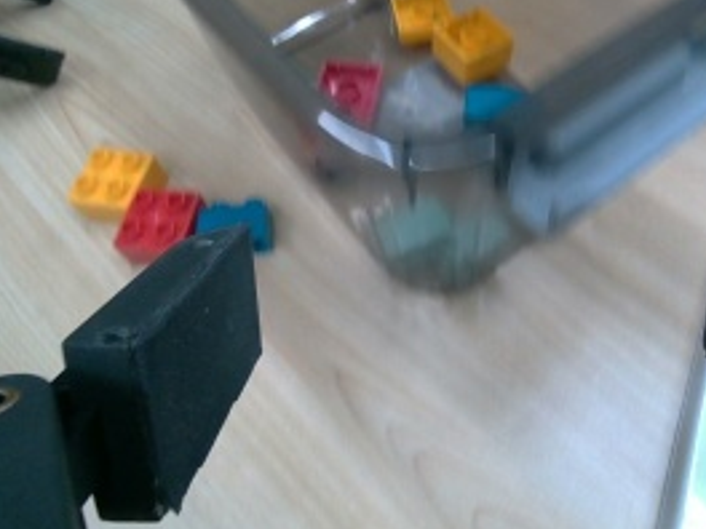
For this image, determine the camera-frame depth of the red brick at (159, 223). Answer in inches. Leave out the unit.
10.1

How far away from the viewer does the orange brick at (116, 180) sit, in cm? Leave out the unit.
26.9

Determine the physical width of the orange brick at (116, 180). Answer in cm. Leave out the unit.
4.3

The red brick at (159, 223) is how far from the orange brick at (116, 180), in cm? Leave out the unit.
3.5

